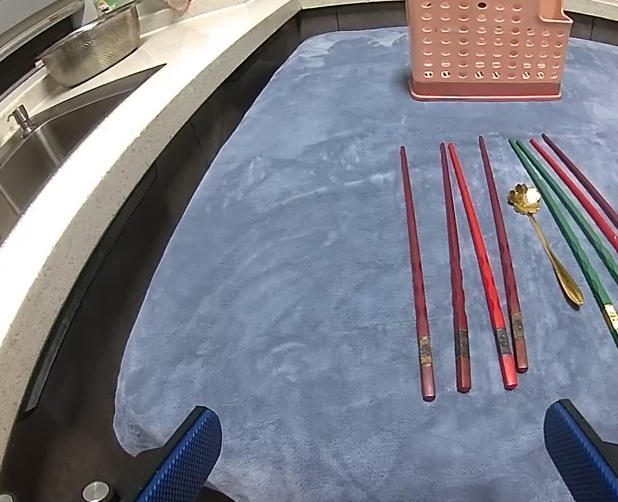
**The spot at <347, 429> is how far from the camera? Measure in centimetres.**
about 21.2 centimetres

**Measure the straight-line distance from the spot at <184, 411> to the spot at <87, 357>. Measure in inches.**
about 5.7 inches

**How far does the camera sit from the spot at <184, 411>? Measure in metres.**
about 0.245 metres

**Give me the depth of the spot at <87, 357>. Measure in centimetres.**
about 31.9 centimetres

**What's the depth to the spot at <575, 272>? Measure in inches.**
about 9.2 inches

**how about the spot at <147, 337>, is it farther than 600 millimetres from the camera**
no

